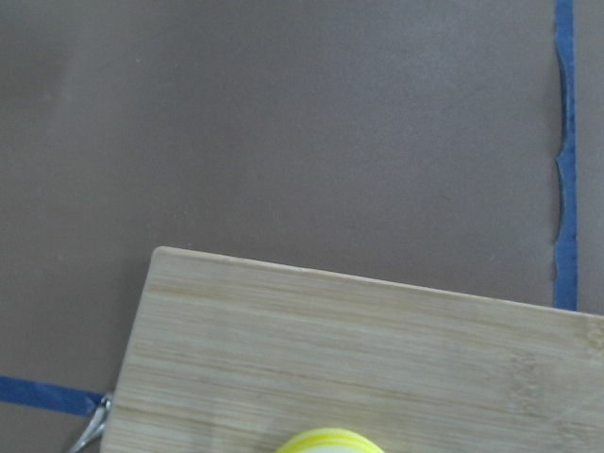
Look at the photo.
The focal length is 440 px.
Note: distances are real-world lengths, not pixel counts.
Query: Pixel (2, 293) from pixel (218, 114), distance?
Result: Looks like 13.2 cm.
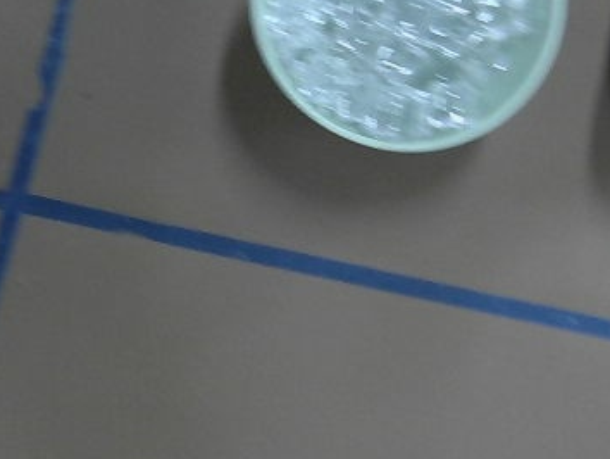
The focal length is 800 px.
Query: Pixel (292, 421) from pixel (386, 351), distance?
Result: Looks like 5.8 cm.
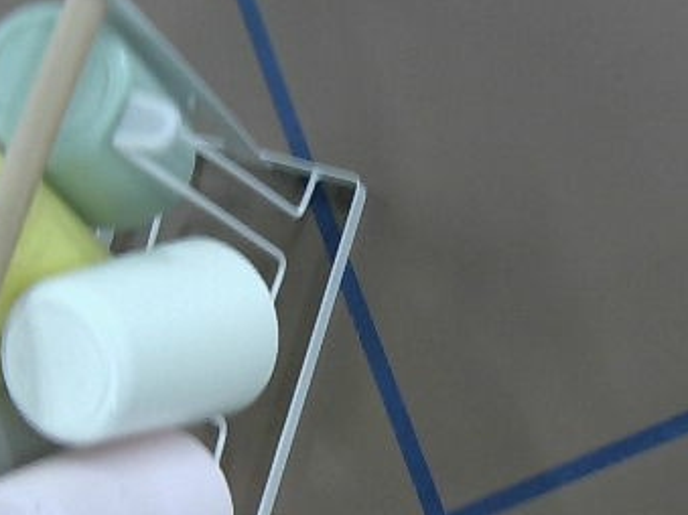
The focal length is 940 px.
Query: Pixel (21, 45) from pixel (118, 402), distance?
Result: Looks like 14.6 cm.
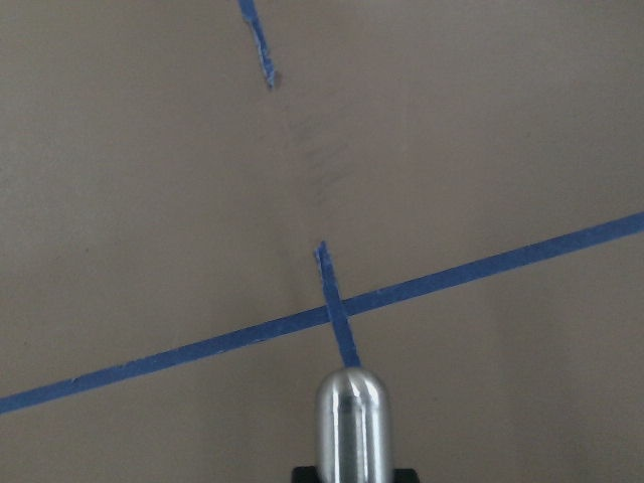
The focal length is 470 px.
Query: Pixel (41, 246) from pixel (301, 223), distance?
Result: Looks like 17.4 cm.
